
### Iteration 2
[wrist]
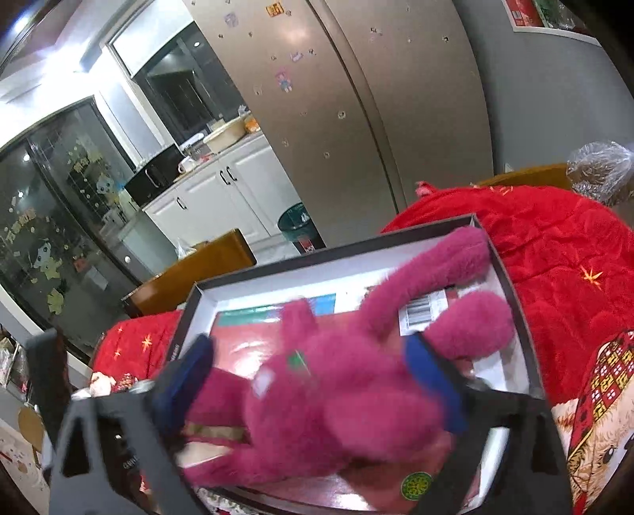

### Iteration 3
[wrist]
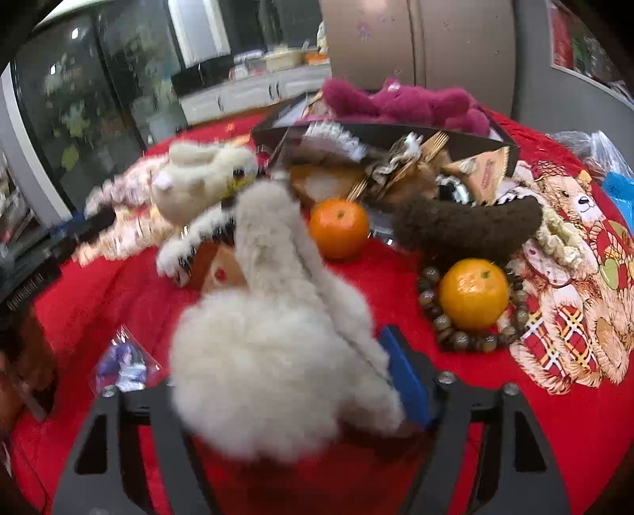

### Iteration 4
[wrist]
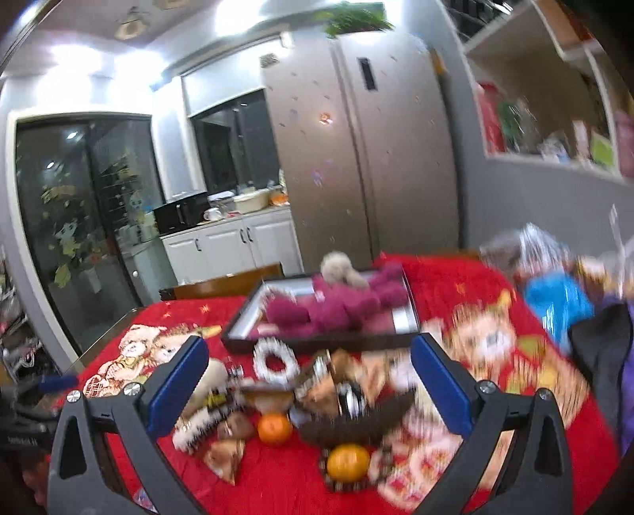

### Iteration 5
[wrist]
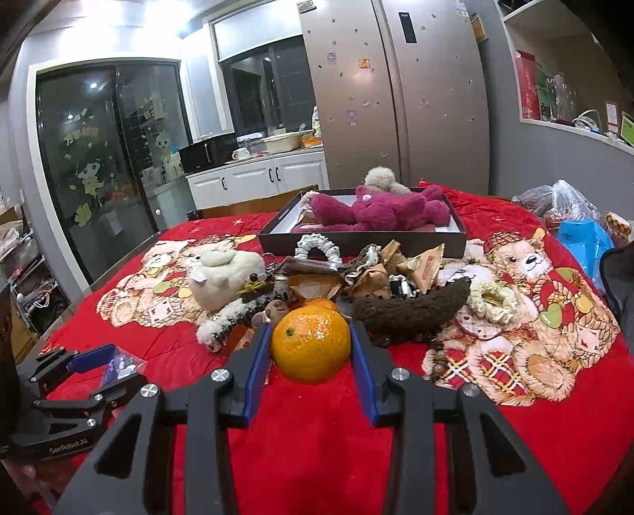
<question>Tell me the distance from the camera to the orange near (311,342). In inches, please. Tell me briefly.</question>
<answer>Close to 3.8 in.</answer>
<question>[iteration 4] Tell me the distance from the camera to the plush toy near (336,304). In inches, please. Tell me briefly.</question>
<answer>Roughly 13.6 in.</answer>
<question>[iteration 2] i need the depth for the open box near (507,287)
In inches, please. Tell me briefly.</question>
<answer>Around 4.6 in.</answer>
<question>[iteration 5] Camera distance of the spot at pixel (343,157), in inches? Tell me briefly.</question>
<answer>Looks like 45.5 in.</answer>
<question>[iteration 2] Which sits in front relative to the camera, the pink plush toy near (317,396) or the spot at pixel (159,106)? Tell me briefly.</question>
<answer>Should be the pink plush toy near (317,396).</answer>
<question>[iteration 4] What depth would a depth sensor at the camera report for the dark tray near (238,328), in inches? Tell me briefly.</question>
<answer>I'd say 16.5 in.</answer>
